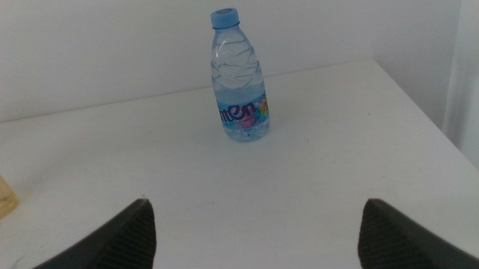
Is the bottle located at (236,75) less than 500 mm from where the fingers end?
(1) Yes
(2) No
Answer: 1
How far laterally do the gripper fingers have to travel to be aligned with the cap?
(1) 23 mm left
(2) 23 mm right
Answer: 1
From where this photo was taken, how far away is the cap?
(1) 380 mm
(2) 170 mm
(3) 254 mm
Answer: 1
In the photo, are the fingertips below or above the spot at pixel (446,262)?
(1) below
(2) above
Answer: 2
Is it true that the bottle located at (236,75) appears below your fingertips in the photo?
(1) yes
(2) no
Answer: 2
